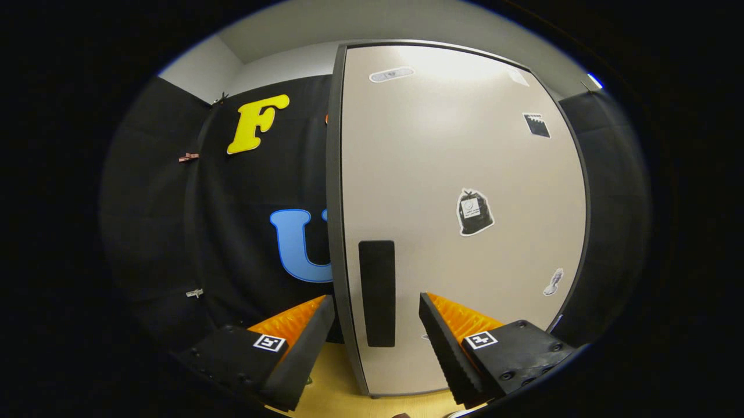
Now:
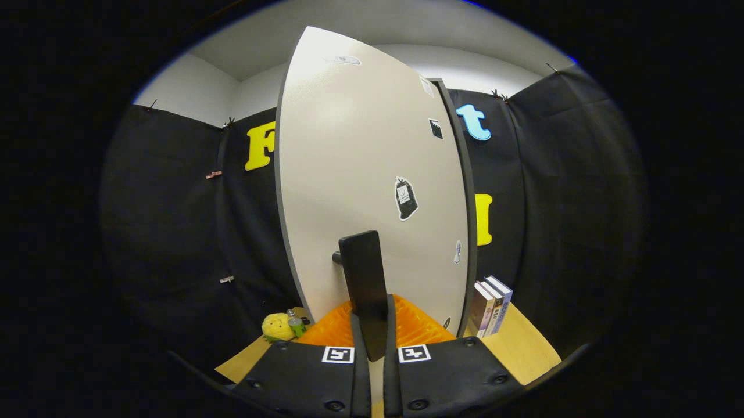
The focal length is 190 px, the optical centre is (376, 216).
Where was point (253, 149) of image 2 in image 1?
[242, 128]
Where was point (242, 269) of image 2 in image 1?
[212, 281]
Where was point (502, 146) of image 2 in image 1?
hidden
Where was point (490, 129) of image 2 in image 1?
hidden
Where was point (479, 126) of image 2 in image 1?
hidden
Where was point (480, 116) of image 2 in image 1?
hidden
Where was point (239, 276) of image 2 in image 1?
[210, 289]
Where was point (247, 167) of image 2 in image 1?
[230, 150]
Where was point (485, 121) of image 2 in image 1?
hidden
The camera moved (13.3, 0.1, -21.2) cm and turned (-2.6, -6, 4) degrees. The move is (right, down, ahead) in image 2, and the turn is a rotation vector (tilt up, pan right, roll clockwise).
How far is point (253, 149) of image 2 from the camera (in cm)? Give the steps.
In image 1: (242, 128)
Lens distortion: too large to triangulate
Estimated depth ≈ 83.7 cm
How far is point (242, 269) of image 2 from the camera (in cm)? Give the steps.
In image 1: (212, 281)
Lens distortion: too large to triangulate
Estimated depth ≈ 82.8 cm
